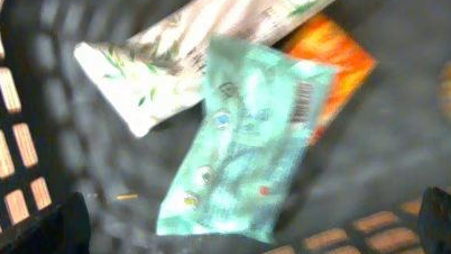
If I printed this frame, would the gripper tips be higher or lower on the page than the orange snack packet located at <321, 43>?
lower
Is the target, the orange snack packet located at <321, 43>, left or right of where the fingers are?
right
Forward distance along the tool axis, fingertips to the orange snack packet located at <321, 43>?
155 millimetres
